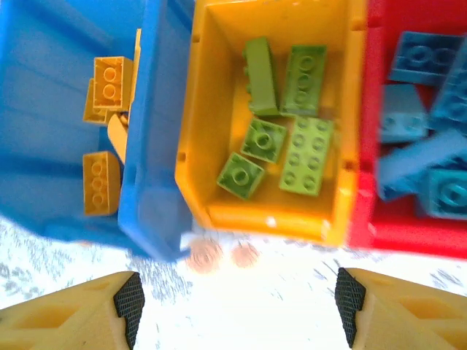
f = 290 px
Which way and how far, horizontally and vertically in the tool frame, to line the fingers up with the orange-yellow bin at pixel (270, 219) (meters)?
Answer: Right: 0.026 meters, then down: 0.051 meters
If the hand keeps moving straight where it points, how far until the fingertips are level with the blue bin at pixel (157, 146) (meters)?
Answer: About 0.111 meters
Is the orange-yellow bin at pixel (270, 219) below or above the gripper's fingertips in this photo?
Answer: Above
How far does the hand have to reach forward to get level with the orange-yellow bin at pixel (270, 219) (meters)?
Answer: About 0.113 meters
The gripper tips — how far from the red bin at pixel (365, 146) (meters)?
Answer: About 0.119 meters
